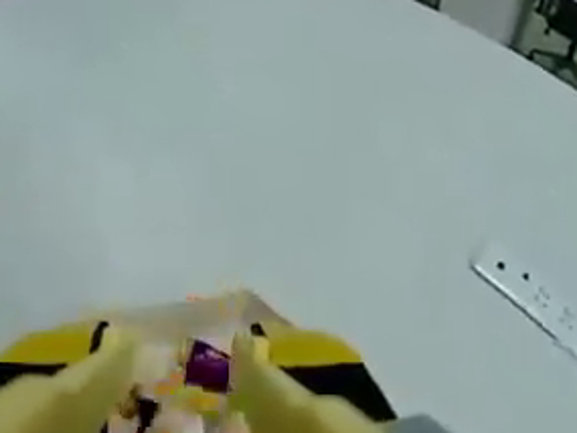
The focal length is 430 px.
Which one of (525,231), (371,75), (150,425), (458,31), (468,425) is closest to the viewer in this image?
(150,425)

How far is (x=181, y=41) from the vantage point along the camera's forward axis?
0.587 meters

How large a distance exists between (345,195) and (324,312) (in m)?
0.136

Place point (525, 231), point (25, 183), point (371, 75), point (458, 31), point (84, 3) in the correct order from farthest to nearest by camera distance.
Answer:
point (458, 31), point (84, 3), point (371, 75), point (525, 231), point (25, 183)

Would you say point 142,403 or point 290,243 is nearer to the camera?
point 142,403

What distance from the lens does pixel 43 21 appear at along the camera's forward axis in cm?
58.9

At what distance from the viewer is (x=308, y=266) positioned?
14.52 inches

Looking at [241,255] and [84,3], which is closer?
[241,255]

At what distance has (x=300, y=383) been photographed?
8.6 cm

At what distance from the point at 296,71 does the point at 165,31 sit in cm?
22.8

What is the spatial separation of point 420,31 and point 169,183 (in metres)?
0.613

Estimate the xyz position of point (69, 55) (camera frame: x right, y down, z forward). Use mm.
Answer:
(-311, -231, 523)

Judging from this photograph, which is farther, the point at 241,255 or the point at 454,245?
the point at 454,245

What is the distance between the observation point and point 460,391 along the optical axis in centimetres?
31.2

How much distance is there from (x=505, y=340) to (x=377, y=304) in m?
0.135

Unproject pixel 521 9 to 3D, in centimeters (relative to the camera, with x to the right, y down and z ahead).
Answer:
(136.7, -102.9, 190.6)

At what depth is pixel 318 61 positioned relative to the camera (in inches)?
23.83

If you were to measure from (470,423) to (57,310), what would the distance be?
0.342m

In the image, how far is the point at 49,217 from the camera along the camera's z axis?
1.133 feet

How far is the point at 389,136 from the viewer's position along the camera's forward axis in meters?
0.508

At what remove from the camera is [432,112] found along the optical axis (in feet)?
1.846

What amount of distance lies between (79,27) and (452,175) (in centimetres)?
60.5

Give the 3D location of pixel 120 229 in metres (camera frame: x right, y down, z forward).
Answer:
(-0.147, 0.014, 0.355)
